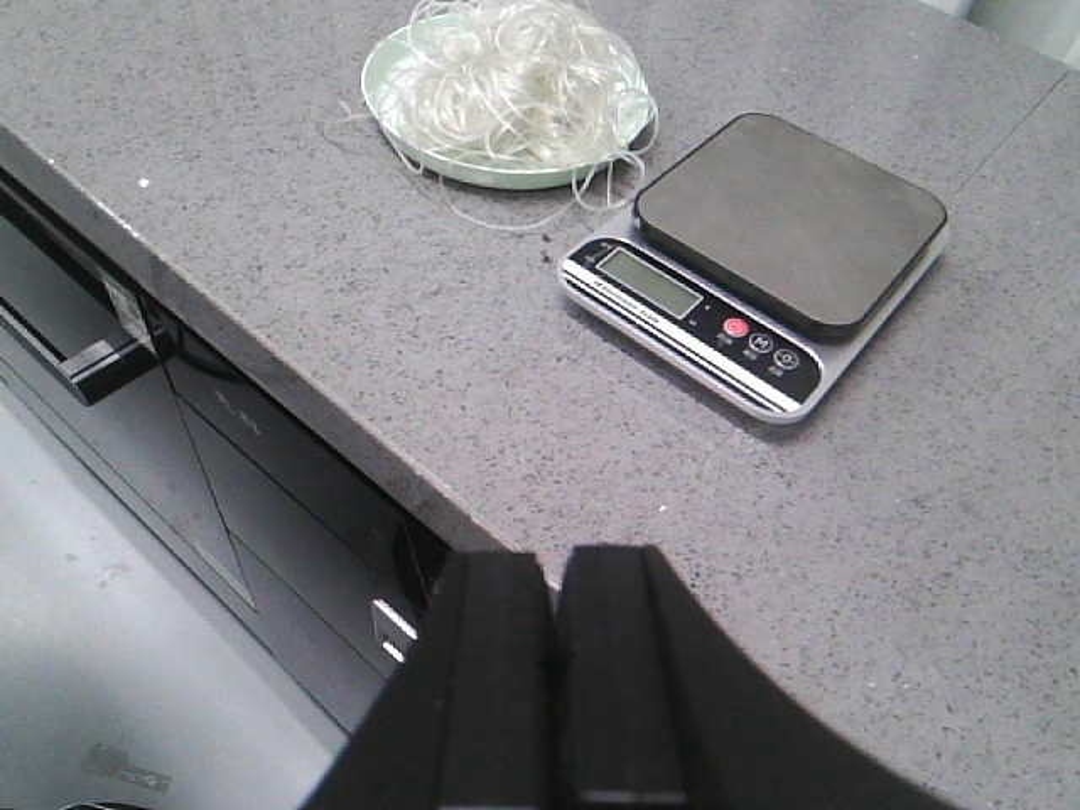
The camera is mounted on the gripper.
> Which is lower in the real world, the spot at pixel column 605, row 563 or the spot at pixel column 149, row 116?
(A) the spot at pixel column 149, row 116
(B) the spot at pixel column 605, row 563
(A)
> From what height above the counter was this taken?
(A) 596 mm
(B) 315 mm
(B)
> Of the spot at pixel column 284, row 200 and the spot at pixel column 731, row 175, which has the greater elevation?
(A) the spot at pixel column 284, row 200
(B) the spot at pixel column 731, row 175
(B)
